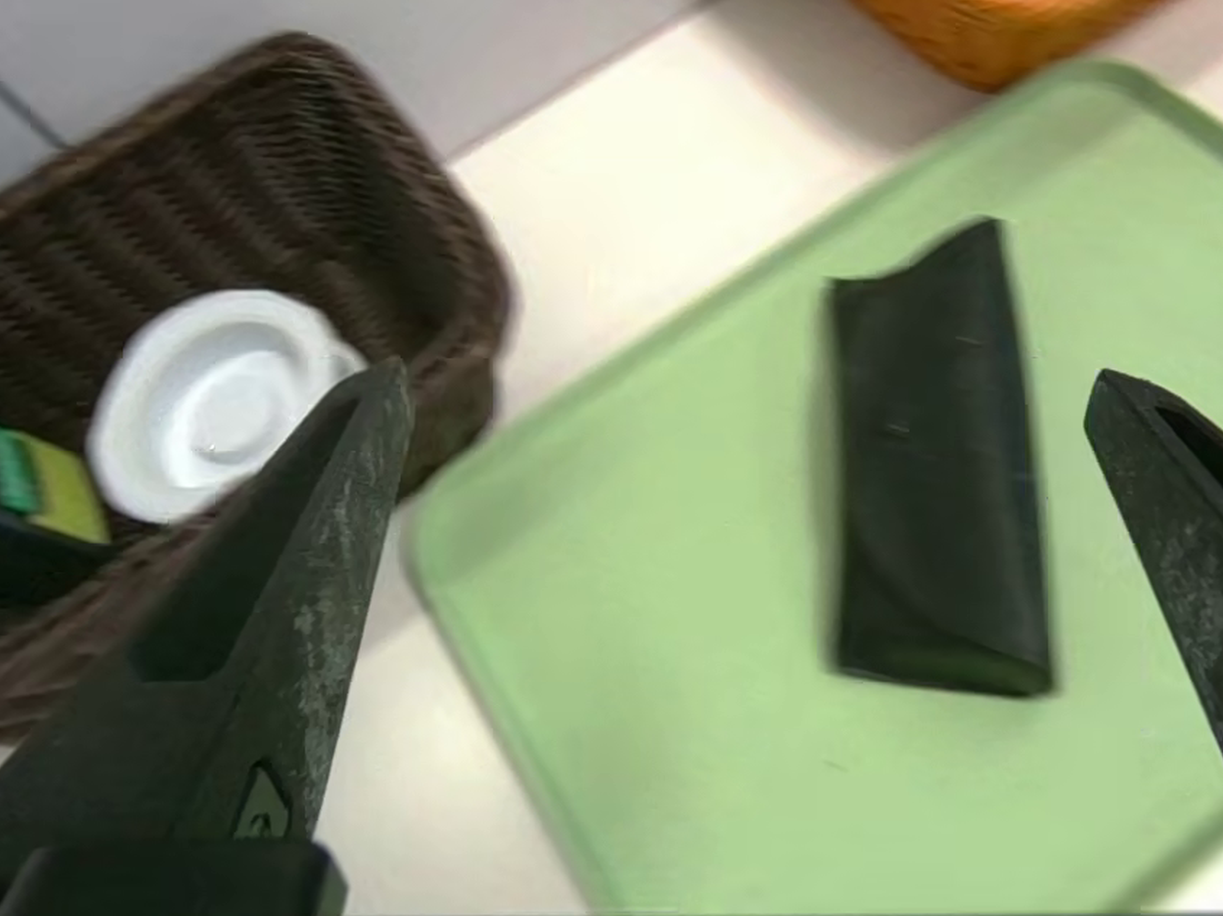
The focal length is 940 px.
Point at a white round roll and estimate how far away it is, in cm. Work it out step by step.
Position in the image: (207, 403)
Edge pixels: (99, 493), (301, 303)
Size in the image = sqrt((301 - 99)**2 + (493 - 303)**2) = 277 px
Physical size ~ 10.6 cm
Distance = focal length * physical size / size in the image = 940 * 10.6 / 277 = 36.0 cm
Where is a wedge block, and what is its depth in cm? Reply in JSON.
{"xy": [940, 474], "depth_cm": 31.5}
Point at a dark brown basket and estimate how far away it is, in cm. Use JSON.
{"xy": [41, 301], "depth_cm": 38.9}
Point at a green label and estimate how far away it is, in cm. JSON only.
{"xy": [12, 471], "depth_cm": 36.0}
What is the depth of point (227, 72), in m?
0.374
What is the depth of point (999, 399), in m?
0.321
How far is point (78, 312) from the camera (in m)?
0.401
